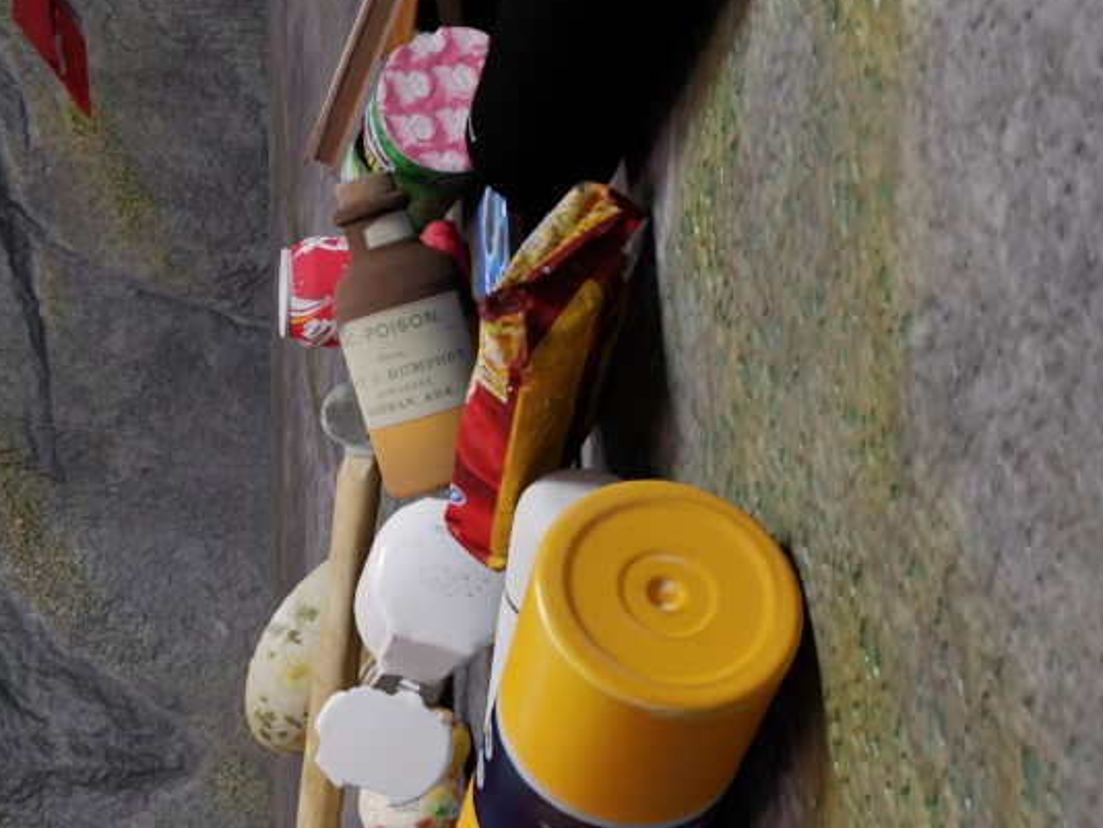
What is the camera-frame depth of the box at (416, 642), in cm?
93.8
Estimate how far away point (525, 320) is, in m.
0.835
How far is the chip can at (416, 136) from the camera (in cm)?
100.4
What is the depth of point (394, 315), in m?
0.893
